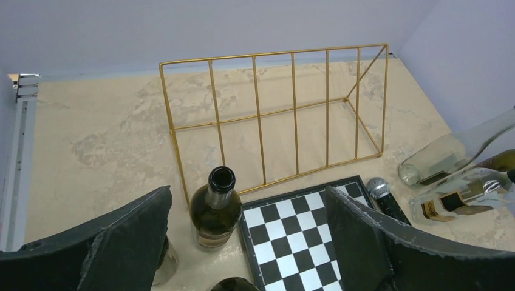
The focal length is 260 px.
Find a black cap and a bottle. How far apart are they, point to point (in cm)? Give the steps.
Black cap: pixel (222, 178), depth ≈ 27.6 cm
Bottle: pixel (215, 205), depth ≈ 30.7 cm
Difference across the image ≈ 3.8 cm
Depth difference = 30.7 - 27.6 = 3.1 cm
Straight-line distance = √(difference across the image² + depth difference²) = √(3.8² + 3.1²) = 4.9 cm
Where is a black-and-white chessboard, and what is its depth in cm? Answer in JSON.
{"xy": [283, 224], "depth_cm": 53.9}
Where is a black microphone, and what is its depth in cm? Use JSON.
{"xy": [378, 187], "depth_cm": 60.3}
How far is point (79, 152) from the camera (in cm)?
54.4
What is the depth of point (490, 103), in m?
0.729
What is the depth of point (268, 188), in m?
0.590
